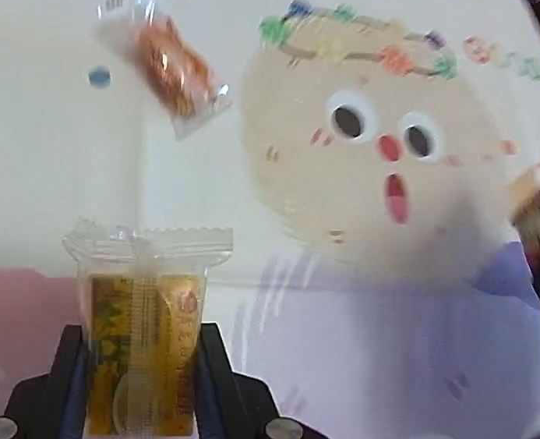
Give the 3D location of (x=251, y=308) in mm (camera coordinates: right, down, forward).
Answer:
(-7, 38, 203)

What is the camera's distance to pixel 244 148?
22.2cm

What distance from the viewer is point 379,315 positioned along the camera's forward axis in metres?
0.22

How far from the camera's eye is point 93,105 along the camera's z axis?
0.21 metres

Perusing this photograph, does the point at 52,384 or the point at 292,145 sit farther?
the point at 292,145

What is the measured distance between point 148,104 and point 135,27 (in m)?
0.05

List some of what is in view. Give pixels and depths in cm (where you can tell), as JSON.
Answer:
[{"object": "small clear-wrapped yellow snack packet", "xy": [145, 355]}, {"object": "tabletop", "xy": [19, 19], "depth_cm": 20.7}]

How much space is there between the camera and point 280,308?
0.21 meters

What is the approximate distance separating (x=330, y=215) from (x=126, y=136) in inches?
3.96

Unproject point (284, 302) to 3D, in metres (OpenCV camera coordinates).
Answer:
(0.007, 0.036, 0.208)

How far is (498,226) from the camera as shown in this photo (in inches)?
10.13

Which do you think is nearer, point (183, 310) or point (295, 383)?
point (183, 310)

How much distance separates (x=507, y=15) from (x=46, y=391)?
1.284ft

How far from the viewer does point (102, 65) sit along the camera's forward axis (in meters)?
0.21

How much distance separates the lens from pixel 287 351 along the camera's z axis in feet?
0.66

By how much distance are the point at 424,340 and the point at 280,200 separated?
0.326 ft

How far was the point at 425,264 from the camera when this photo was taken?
23.5 centimetres

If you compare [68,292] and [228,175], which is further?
[228,175]
